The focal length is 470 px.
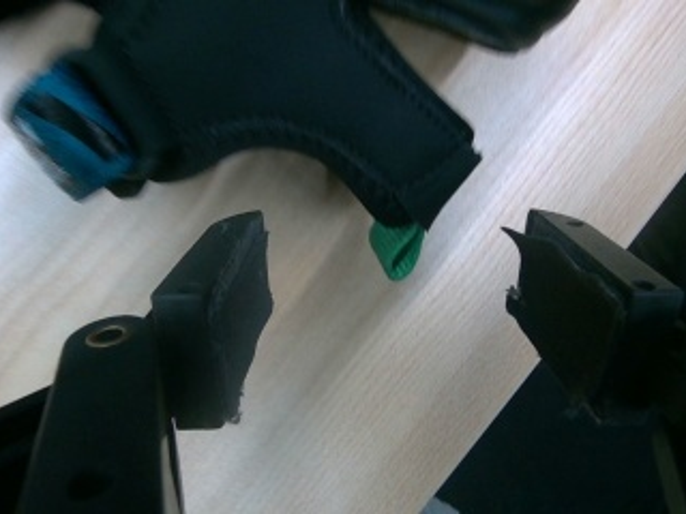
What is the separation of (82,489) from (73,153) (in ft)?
0.192

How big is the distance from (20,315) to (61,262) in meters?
0.020

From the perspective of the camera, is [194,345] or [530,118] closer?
[194,345]

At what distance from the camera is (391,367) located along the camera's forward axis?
0.155 metres

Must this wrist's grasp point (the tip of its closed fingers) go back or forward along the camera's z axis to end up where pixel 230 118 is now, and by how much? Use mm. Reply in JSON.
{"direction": "back", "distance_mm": 19}

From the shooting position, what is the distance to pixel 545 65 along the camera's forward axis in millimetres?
149

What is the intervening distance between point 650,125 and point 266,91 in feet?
0.453

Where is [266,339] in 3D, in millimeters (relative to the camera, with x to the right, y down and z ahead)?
(-24, 26, 150)

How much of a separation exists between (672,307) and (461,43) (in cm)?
10.7

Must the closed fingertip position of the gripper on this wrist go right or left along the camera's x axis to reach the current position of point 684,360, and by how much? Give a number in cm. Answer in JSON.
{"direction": "right", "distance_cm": 4.2}

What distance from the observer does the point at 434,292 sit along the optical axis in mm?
154

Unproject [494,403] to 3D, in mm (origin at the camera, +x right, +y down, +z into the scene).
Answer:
(53, 51, 160)

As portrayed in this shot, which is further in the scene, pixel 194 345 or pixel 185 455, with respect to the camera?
pixel 185 455

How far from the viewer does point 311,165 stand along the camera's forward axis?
14.5 centimetres

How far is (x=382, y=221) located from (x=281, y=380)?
2.84 inches

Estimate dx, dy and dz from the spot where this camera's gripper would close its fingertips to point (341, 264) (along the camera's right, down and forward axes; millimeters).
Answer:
(-10, 7, 42)

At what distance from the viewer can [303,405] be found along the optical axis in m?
0.154

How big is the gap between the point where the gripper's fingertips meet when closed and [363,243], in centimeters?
4.2

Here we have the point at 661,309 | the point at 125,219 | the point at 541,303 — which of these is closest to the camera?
the point at 661,309

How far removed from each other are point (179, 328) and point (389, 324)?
0.090m

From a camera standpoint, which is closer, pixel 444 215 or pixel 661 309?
pixel 661 309

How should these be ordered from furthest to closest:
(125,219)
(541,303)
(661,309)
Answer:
1. (125,219)
2. (541,303)
3. (661,309)

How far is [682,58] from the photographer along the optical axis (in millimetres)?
153

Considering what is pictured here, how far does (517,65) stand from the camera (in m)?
0.148

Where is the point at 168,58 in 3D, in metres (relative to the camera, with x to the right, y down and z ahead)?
(-0.031, -0.035, 0.084)

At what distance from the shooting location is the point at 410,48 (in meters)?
0.144

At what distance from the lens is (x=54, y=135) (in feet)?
0.274
